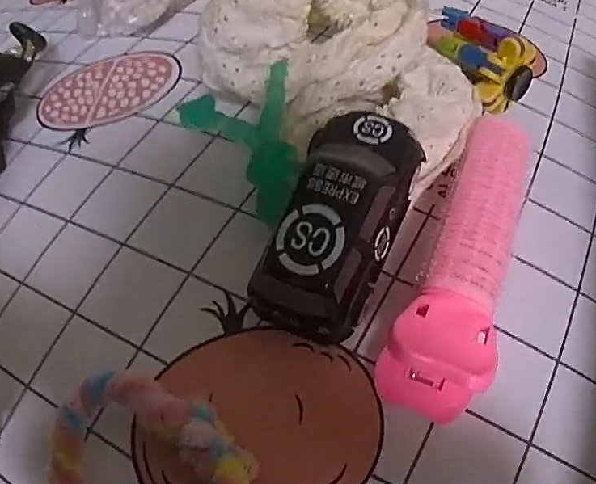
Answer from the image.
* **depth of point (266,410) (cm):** 13.2
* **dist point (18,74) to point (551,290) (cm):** 24.0
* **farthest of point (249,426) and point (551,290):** point (551,290)
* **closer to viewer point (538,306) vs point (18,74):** point (538,306)
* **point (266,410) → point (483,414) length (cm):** 6.2
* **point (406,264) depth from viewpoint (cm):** 15.8
